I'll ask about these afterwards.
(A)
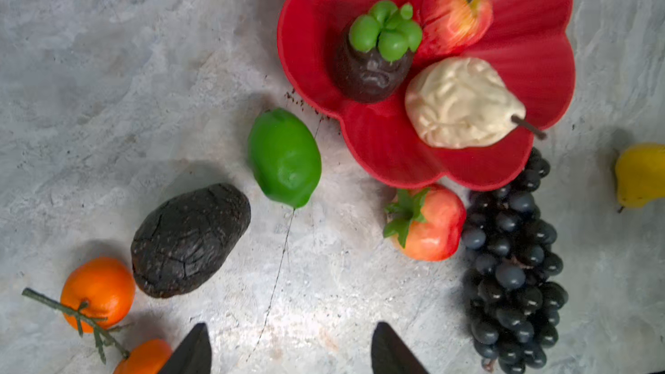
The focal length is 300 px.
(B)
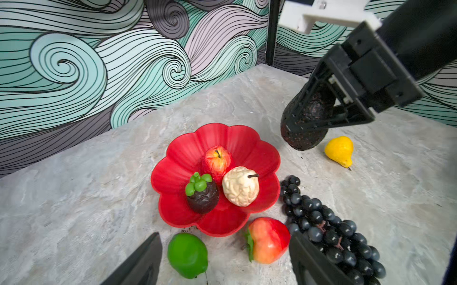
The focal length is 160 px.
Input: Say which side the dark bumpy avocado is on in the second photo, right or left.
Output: right
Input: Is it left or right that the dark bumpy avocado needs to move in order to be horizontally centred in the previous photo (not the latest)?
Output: right
